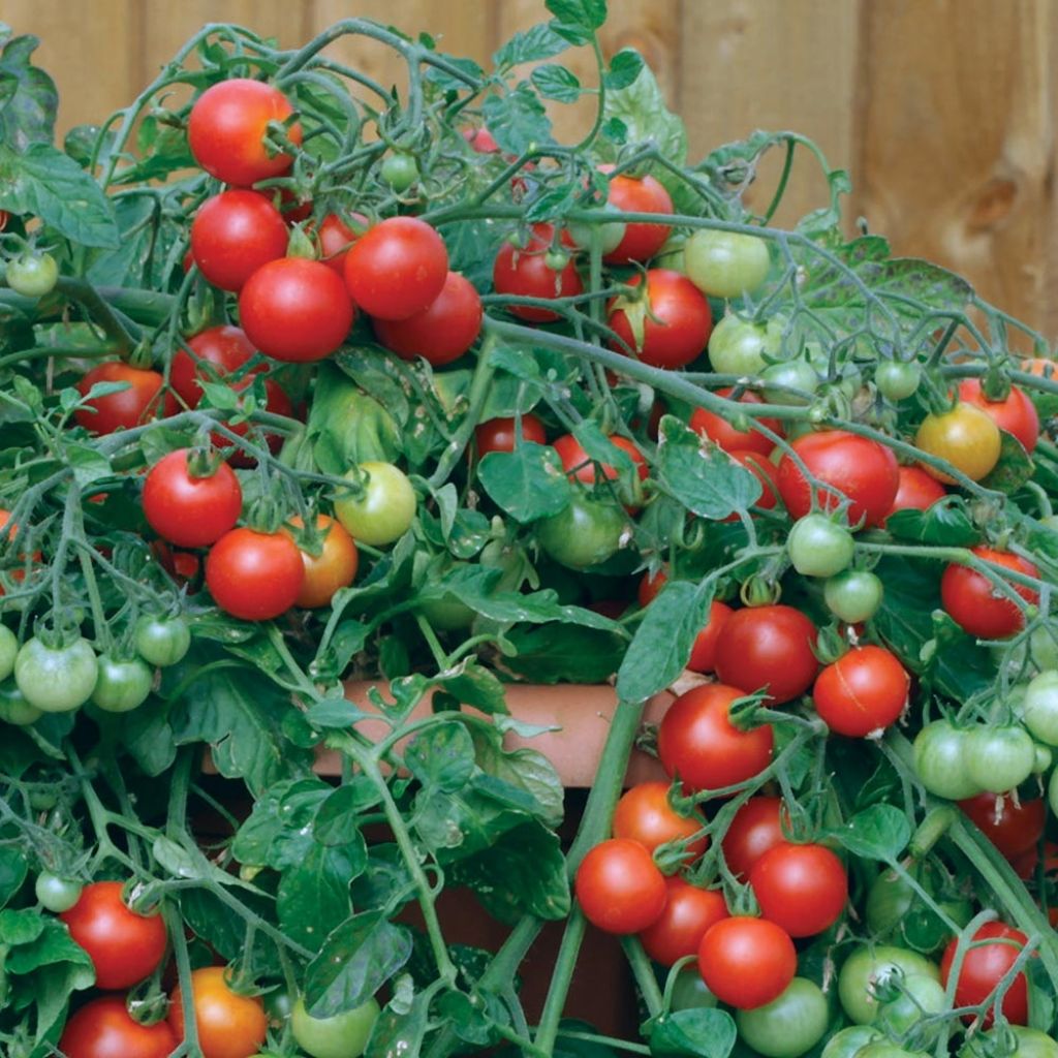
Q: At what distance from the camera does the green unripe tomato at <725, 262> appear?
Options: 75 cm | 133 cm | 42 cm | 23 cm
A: 75 cm
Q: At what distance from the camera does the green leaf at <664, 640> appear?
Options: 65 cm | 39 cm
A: 65 cm
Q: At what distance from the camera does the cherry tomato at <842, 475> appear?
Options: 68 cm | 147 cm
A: 68 cm
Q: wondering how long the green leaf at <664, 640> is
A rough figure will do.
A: 4 cm
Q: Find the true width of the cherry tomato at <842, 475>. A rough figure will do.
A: 3 cm
